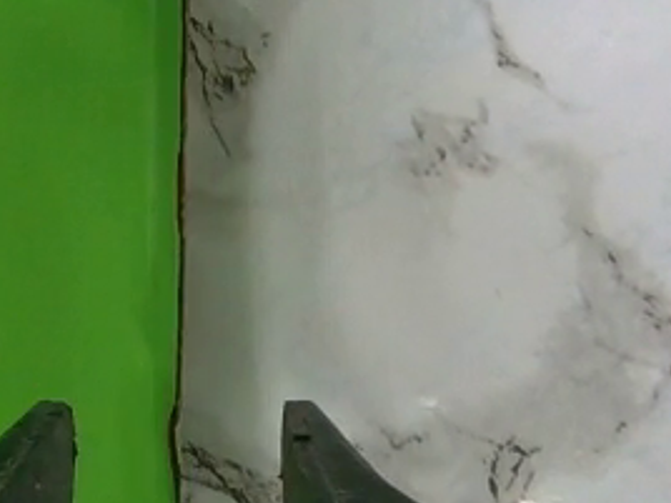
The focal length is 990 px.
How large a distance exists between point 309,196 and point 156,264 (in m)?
0.03

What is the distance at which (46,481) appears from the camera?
119 mm

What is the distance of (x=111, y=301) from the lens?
0.618ft

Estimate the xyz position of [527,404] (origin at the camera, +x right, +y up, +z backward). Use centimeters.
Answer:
(3.4, -2.8, -18.3)

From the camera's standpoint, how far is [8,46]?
0.596ft

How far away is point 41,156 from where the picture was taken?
0.18 meters

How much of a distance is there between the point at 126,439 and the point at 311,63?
0.08 meters

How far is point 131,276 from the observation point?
18.7 cm

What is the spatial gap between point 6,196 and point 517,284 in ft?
0.32

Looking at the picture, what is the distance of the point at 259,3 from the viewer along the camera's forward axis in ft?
0.58

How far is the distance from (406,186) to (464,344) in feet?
0.10

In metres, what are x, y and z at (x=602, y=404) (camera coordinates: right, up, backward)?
(0.047, -0.027, -0.180)

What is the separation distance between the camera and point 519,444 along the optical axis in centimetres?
18.5

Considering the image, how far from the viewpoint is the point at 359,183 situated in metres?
0.18

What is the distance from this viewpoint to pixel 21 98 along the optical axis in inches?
7.22

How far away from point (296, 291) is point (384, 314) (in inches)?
0.67

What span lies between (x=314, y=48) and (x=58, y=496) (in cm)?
9.0

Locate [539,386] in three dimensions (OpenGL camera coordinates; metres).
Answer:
(0.036, -0.025, -0.182)
